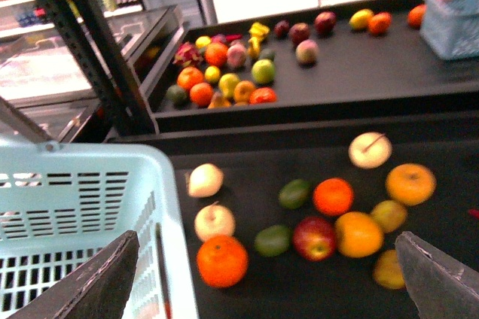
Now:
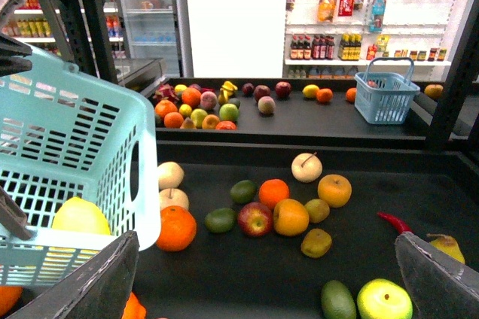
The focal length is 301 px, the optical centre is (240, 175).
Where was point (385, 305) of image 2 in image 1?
out of view
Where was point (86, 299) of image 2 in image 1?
on the gripper
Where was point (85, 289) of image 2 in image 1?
on the gripper
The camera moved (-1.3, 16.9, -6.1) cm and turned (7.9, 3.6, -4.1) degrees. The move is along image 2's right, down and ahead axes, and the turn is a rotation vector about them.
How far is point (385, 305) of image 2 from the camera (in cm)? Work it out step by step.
Match in image 1: out of view, so can't triangulate
Estimated depth ≈ 48.9 cm
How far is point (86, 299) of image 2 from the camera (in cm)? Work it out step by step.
Match in image 1: it moves with the camera, so can't triangulate
Estimated depth ≈ 7.1 cm
